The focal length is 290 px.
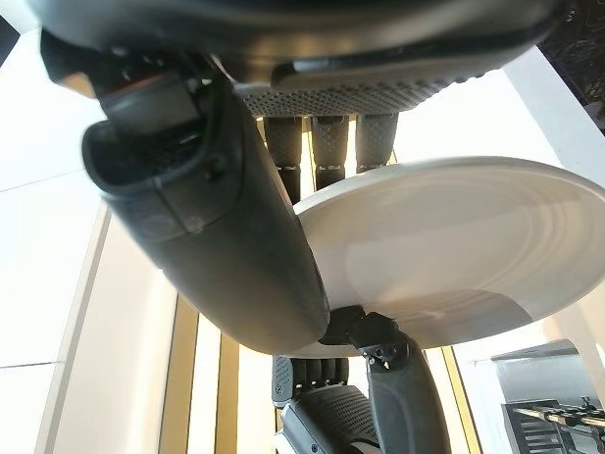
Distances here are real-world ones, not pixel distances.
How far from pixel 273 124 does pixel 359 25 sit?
7.4 cm

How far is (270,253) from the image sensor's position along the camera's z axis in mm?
65

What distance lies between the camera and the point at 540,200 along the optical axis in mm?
126

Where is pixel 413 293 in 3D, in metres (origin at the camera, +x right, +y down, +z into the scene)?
(0.071, 0.042, 0.188)

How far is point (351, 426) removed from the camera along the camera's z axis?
8.07 inches

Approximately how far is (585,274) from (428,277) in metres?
0.08

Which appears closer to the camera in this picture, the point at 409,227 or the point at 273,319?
the point at 273,319

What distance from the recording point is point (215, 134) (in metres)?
0.05

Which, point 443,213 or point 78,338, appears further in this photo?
point 78,338

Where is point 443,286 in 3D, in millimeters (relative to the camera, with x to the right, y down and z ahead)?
(88, 37, 183)

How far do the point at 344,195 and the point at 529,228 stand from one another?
10.1 centimetres

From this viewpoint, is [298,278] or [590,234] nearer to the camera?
[298,278]

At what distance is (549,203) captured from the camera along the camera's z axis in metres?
0.13

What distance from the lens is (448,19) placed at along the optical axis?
4.1cm

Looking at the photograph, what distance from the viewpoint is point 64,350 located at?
1.539ft

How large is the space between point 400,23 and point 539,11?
20 millimetres

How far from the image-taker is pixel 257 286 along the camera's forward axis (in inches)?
2.74
